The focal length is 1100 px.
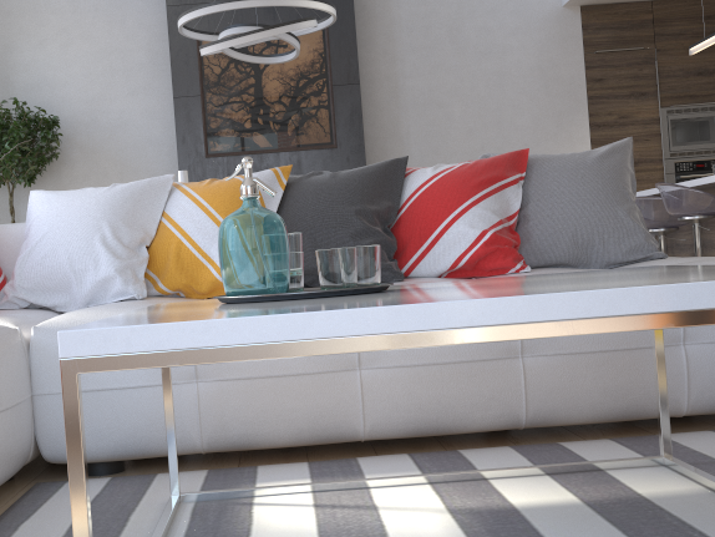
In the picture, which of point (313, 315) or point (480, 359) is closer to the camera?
point (313, 315)

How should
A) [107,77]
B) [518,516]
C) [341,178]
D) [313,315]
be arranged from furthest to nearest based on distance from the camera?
[107,77] → [341,178] → [518,516] → [313,315]

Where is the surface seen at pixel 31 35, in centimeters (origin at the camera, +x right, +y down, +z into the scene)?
(-269, -193, 899)

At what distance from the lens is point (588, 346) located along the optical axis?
9.26 ft

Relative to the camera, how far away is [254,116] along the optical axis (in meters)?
8.78

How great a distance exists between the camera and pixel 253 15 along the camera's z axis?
8802 mm

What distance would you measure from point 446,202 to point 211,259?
0.75 m

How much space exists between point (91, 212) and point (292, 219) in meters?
0.63

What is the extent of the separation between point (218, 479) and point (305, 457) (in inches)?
13.7

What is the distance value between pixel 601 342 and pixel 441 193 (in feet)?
2.82

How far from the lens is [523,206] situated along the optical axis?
11.7 ft

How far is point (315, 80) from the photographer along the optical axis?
28.9 feet

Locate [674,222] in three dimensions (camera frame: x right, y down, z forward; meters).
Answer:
(1.98, -0.29, 7.05)

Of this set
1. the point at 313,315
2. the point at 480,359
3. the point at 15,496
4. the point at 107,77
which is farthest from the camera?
the point at 107,77

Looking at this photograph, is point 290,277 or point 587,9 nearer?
point 290,277

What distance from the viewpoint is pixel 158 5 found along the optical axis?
9.07 metres

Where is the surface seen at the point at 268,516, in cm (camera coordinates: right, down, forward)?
(-18, 49, 218)

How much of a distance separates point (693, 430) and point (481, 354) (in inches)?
24.1

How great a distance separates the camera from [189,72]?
8769mm

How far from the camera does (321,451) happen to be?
2.99 m

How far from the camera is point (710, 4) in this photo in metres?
9.40

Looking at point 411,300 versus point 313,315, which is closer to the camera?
point 313,315

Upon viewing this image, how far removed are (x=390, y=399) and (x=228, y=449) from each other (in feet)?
1.41
